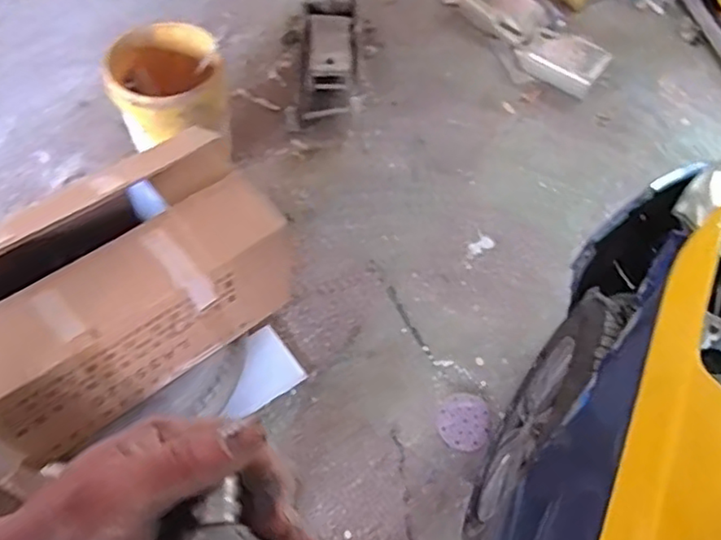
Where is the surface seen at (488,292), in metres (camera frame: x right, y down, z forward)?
(0.362, 0.063, 1.770)

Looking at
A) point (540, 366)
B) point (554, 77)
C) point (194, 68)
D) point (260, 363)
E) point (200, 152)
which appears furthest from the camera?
point (554, 77)

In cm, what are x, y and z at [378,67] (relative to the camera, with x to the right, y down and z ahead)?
(6.2, -68.9, 213.7)

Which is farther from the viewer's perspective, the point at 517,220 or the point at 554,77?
the point at 554,77

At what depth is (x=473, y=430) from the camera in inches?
61.23

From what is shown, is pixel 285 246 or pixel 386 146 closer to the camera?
pixel 285 246

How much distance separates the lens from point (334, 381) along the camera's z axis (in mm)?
1612

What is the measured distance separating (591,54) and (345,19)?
0.871 m

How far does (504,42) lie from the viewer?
7.442 ft

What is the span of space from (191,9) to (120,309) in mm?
1662

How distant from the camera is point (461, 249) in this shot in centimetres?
184.3

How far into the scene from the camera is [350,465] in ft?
4.946

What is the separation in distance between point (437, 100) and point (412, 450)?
3.856 feet

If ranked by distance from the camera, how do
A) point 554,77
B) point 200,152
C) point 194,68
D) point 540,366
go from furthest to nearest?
point 554,77
point 194,68
point 540,366
point 200,152

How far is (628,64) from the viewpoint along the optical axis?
2394 millimetres

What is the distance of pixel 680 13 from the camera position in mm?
2415

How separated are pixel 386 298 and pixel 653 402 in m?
1.064

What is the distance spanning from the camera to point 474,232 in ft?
6.184

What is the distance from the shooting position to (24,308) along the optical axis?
3.440 ft

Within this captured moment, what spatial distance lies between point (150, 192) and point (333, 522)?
83.9cm

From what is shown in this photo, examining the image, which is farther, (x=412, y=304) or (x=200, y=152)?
(x=412, y=304)

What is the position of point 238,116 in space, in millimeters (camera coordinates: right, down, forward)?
(-399, -500, 2043)

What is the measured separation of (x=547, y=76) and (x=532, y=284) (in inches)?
33.54
